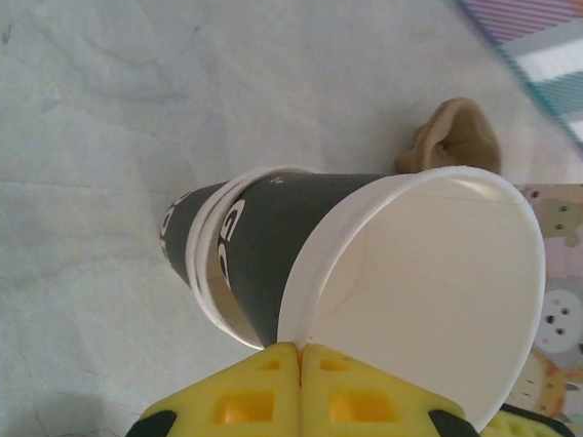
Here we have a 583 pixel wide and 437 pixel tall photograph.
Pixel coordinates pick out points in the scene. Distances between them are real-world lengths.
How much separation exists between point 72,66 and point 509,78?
490 mm

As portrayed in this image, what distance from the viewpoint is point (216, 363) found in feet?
1.02

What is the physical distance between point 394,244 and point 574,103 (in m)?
0.56

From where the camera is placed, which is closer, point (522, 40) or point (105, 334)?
point (105, 334)

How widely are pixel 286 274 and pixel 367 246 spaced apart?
0.253 feet

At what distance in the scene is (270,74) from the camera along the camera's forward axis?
31.8cm

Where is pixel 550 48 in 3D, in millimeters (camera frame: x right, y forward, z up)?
(314, 475, 206)

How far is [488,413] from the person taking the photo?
0.406 ft

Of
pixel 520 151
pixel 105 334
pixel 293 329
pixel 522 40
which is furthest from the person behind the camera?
pixel 520 151

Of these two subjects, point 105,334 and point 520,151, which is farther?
point 520,151

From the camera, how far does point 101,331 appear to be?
0.871 feet

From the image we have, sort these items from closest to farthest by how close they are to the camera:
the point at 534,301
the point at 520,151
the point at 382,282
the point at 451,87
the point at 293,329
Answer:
the point at 293,329, the point at 534,301, the point at 382,282, the point at 451,87, the point at 520,151

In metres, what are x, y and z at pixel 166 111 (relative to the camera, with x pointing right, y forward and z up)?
(-0.086, 0.277, 0.074)

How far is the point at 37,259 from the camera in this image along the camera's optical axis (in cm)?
24.3

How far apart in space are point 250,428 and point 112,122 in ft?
0.81

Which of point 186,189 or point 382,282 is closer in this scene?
point 382,282

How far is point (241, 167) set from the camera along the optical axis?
0.31 metres

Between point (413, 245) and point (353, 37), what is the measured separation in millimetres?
268

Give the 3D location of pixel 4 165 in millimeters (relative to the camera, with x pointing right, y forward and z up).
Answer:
(-165, 231, 30)

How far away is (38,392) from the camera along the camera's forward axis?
0.817ft

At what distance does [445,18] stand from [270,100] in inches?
9.60

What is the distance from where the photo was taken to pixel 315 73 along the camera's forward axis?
0.34m

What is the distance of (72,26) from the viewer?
0.24 m
